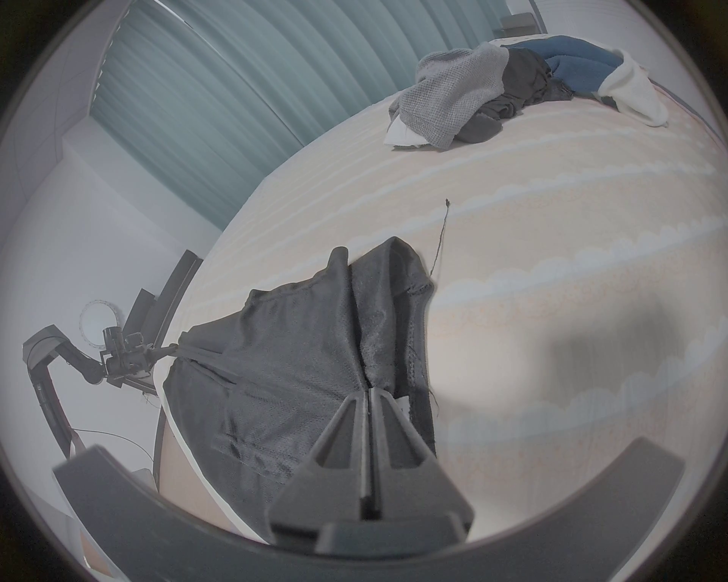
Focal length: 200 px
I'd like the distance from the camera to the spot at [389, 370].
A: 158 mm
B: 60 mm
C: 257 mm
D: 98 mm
D

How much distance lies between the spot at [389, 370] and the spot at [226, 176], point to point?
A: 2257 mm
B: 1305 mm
A

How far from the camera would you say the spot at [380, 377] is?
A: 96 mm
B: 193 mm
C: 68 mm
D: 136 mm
A

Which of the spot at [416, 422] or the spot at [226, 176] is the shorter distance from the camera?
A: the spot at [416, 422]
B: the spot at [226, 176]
A

